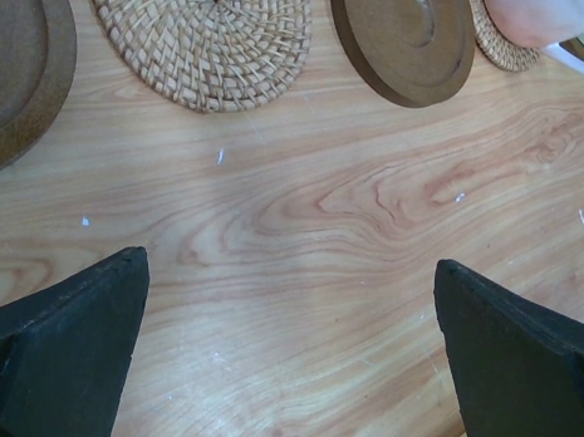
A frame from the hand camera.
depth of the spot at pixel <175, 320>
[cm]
Estimated at 20.4 cm.

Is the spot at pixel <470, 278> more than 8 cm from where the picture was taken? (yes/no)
yes

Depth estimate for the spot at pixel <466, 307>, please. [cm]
That's 12.2 cm.

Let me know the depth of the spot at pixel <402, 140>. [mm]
Estimated at 284 mm.

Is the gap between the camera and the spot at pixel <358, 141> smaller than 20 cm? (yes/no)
no

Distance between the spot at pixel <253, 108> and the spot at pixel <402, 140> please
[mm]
They're about 99 mm apart.

